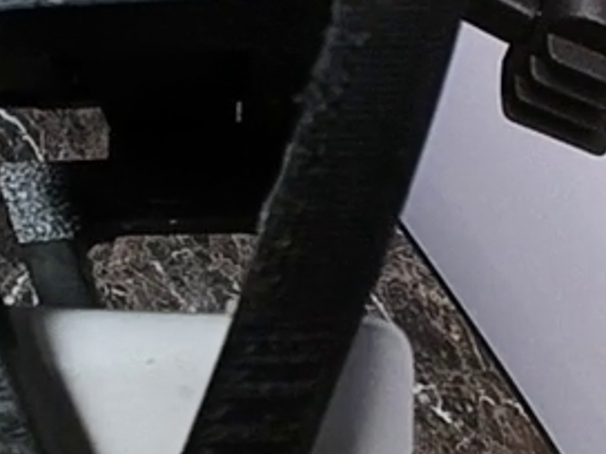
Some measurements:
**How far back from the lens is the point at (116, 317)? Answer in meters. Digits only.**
0.072

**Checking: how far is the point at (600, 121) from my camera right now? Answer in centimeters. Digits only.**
12.1

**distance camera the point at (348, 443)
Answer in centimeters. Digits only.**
7.4

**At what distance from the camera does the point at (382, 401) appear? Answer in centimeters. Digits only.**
7.6

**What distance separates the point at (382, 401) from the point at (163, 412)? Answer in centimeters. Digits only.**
2.2

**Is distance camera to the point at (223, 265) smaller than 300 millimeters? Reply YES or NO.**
NO.

